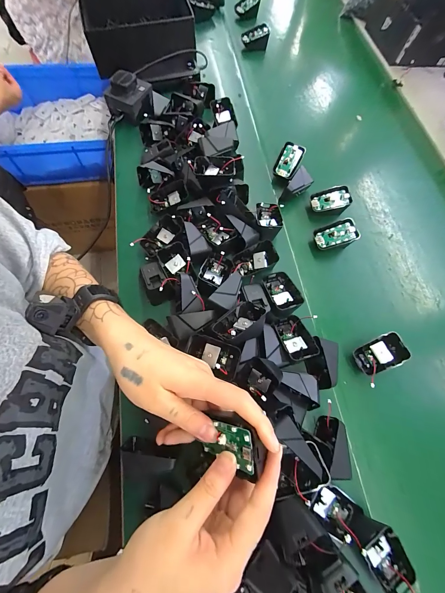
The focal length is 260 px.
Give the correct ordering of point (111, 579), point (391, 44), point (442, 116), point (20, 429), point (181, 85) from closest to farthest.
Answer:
point (111, 579) < point (20, 429) < point (181, 85) < point (442, 116) < point (391, 44)

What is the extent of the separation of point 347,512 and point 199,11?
112.2cm

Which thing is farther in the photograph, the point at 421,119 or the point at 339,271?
the point at 421,119

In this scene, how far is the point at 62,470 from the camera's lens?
0.254 m

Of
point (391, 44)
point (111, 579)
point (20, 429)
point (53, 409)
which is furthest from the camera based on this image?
point (391, 44)

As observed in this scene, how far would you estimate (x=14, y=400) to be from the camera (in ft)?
0.654

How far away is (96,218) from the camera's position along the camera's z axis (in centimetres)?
103.8

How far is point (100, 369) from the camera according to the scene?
349 millimetres

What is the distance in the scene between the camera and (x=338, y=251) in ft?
1.548

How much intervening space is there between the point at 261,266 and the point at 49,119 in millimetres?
1027

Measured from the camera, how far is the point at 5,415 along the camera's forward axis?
7.60 inches

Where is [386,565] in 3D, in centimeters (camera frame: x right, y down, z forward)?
(18.5, 30.3, 29.2)

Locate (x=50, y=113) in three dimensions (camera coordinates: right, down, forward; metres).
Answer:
(-0.614, -0.656, 0.926)

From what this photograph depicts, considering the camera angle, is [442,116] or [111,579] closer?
[111,579]

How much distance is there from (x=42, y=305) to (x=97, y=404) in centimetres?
17.5

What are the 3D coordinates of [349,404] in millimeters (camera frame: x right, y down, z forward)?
(181, 155, 371)

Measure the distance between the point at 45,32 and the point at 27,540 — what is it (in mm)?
1333

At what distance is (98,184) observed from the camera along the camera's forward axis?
912mm

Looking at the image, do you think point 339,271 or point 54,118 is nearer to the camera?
point 339,271

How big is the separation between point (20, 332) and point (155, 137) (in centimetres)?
47.6

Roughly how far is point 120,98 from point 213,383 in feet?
1.916

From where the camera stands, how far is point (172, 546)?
17.4 centimetres

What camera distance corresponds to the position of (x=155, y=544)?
18.0 centimetres
